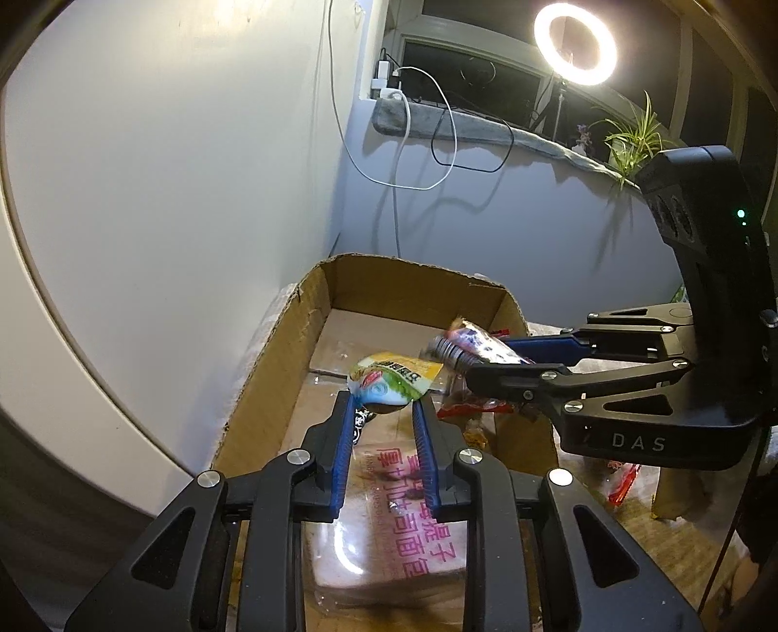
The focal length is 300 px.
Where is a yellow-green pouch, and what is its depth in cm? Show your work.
Position in the image: (391, 379)
Endpoints: (348, 375), (426, 392)
Apparent size = sqrt((426 - 348)**2 + (392 - 375)**2) = 80 px
Physical size ~ 3.2 cm
Distance = focal length * physical size / apparent size = 300 * 3.2 / 80 = 12.0 cm
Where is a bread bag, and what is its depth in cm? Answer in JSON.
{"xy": [389, 525], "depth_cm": 12.2}
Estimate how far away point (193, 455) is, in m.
0.167
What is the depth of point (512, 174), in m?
0.562
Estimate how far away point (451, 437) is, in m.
0.089
